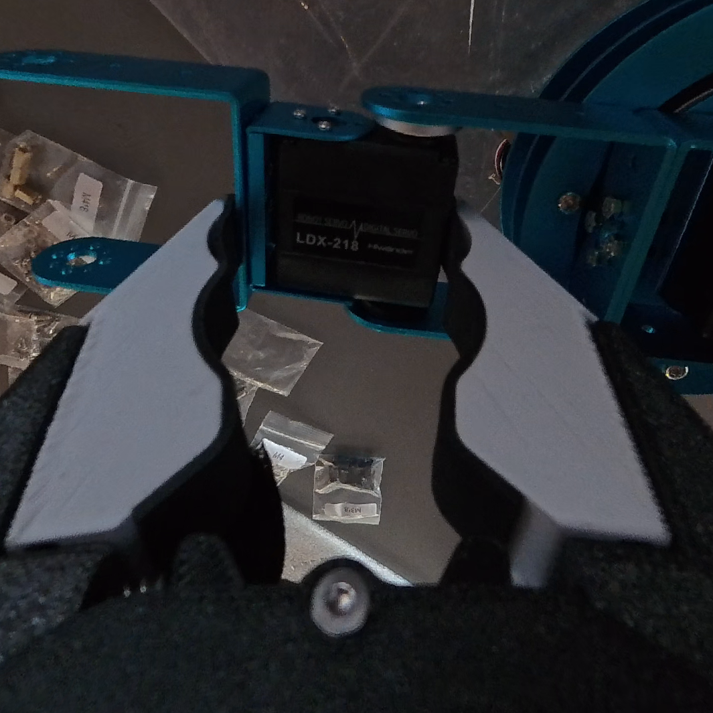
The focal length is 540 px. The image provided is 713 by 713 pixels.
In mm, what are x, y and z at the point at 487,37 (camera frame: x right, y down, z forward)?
(47, -115, 174)

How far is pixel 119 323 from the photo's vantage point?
0.297 ft

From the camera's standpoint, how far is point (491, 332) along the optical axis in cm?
9.1

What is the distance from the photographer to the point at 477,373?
84 millimetres

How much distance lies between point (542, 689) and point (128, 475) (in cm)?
4.9

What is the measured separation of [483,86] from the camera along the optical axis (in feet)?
0.607

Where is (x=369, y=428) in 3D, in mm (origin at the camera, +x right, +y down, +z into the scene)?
(7, 34, 303)

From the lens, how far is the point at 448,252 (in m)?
0.125

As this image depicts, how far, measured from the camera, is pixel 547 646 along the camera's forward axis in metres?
0.055

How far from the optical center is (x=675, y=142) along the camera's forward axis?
102 millimetres

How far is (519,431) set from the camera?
0.251ft

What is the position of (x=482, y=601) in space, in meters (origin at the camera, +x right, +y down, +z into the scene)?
(0.012, 0.022, 0.057)

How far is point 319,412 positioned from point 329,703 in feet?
0.804

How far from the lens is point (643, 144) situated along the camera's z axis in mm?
112
